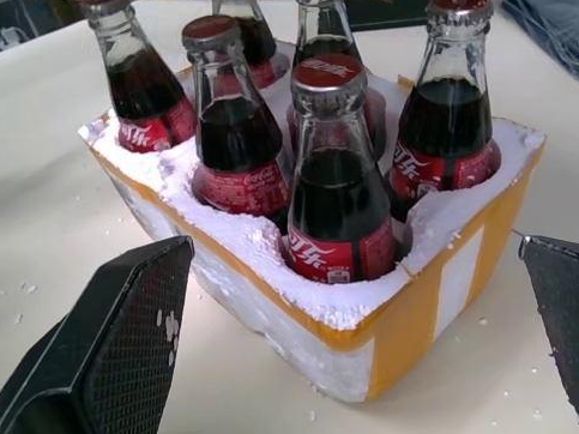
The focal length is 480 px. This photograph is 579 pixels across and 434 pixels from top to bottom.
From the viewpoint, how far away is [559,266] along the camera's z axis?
8.8 centimetres

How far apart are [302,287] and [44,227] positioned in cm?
30.2

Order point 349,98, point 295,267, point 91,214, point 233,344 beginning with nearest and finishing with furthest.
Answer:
point 349,98 < point 295,267 < point 233,344 < point 91,214

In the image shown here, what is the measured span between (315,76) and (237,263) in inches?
3.94

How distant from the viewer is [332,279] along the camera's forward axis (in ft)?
0.706

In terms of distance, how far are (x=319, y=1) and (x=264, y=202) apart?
0.367ft

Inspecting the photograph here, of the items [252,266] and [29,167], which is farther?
[29,167]

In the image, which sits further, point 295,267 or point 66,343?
point 295,267

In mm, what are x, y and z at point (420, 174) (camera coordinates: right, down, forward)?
(68, -22, 248)

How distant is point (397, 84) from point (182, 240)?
25.5 centimetres

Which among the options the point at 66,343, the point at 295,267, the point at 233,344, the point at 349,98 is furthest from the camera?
the point at 233,344

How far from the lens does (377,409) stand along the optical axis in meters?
0.264

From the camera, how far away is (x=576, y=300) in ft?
0.270

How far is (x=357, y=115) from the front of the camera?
0.180 meters

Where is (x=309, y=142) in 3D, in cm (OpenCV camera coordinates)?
(0.8, -2.9, 18.5)

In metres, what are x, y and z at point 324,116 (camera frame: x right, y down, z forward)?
(0.013, -0.037, 0.176)

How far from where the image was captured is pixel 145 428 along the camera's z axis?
2.86 inches

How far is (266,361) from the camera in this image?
293 millimetres

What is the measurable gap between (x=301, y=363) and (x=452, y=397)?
0.286ft

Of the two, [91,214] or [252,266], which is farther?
[91,214]

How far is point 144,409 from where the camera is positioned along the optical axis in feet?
0.236

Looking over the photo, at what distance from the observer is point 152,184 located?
28.3 cm

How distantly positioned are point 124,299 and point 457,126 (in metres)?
0.201
